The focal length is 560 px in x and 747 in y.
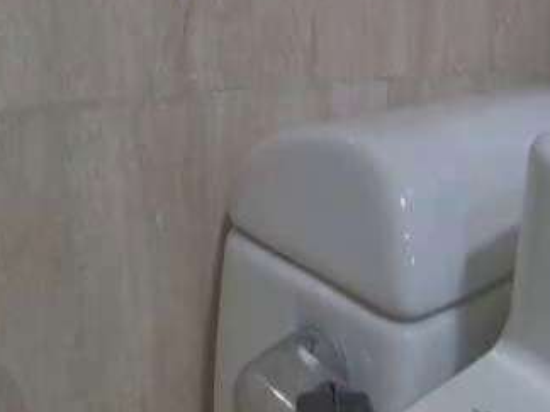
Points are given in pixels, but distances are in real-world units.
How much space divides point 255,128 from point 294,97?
0.041 m

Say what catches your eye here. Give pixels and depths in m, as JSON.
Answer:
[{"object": "round silver flush button", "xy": [291, 373], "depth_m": 0.267}]

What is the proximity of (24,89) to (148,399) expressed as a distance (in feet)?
0.543

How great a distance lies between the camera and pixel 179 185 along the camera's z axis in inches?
14.47

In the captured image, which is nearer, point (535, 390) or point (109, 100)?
point (535, 390)

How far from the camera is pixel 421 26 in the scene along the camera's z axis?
522mm

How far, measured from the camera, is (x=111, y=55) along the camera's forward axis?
0.328 metres

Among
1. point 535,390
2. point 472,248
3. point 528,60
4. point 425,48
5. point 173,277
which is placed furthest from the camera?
point 528,60

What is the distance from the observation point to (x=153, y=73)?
0.347 m

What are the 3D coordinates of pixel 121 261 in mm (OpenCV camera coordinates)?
(-93, 26, 346)

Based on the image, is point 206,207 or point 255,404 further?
point 206,207

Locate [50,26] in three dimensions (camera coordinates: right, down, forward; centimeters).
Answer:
(-11.8, -7.1, 30.4)

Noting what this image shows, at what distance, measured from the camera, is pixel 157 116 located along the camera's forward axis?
352mm

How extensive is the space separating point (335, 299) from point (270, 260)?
0.054 m

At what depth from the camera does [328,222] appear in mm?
300

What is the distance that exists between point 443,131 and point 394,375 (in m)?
0.116

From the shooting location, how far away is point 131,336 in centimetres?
35.6

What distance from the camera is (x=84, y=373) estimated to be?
33.5 centimetres
